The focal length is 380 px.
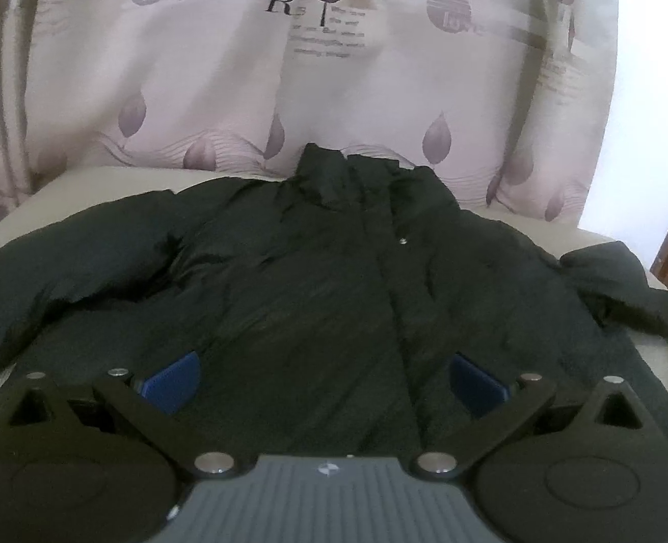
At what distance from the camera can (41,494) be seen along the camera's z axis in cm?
4.0

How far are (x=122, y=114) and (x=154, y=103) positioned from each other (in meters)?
0.062

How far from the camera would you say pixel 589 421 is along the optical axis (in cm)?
6.4

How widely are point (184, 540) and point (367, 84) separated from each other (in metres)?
0.596

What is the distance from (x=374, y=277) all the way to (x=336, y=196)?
0.172m

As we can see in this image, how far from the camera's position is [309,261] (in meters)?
0.374

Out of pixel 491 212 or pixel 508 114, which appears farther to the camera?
pixel 491 212

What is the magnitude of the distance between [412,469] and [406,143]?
611 millimetres

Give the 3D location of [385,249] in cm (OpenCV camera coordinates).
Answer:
(5.7, -2.4, 42.1)

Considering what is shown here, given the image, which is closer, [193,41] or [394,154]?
[193,41]

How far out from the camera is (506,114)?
1.903 feet

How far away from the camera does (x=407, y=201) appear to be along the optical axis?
52.7 cm

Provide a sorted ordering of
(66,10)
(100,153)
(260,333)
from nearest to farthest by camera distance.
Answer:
(260,333), (66,10), (100,153)

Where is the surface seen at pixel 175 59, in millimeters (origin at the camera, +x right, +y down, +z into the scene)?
(-247, -330, 488)

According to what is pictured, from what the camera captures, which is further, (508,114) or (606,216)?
(606,216)

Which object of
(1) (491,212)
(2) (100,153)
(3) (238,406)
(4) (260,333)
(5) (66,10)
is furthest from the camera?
(1) (491,212)

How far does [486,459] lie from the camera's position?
0.198 ft

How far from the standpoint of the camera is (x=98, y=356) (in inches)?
8.66

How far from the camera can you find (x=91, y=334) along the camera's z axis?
0.232 m

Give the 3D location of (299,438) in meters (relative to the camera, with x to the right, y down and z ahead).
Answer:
(-0.019, 0.096, 0.202)

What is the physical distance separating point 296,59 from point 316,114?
9.6 centimetres

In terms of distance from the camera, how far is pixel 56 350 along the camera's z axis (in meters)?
0.211

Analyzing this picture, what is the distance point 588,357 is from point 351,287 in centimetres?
25.1
